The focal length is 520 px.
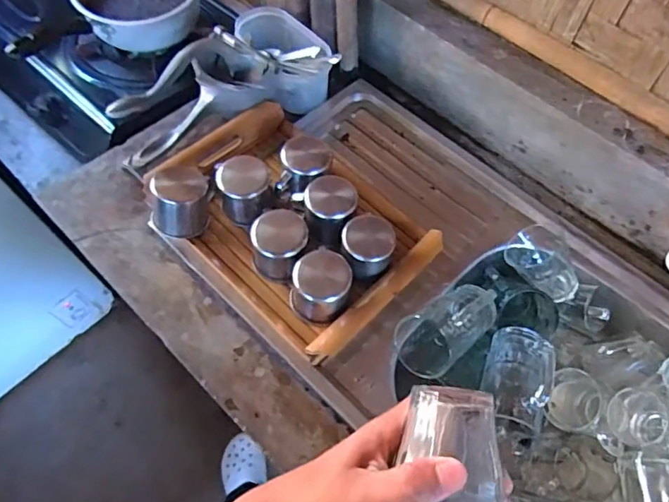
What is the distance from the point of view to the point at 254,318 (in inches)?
24.72

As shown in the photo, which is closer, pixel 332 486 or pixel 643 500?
pixel 332 486

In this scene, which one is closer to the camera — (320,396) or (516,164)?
(320,396)

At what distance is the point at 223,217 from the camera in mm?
692

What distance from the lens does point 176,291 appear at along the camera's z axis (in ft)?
2.16

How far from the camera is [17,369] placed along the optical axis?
144.5 cm

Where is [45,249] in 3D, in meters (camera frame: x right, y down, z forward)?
(-0.662, -0.004, 1.250)

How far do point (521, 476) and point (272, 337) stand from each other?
34.3 centimetres

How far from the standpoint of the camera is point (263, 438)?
57.5 cm

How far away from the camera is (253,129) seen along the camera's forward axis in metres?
0.74

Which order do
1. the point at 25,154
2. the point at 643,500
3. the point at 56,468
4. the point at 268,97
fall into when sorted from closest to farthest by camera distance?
1. the point at 643,500
2. the point at 268,97
3. the point at 25,154
4. the point at 56,468

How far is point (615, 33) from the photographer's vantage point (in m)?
0.63

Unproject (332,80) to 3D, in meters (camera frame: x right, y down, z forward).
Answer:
(-0.002, -0.275, 0.839)

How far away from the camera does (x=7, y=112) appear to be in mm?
964

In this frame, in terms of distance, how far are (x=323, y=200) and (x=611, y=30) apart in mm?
422

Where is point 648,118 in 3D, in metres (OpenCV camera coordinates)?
(0.407, -0.171, 0.647)

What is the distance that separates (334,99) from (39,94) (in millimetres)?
470

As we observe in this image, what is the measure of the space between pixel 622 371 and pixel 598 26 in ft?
1.44

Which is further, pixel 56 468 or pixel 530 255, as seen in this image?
pixel 56 468

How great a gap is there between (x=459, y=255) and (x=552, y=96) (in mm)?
241

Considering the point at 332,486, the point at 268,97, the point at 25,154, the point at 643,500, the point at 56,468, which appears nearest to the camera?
the point at 332,486

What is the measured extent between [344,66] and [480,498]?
2.217ft

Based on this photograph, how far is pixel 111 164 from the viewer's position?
76.1 cm
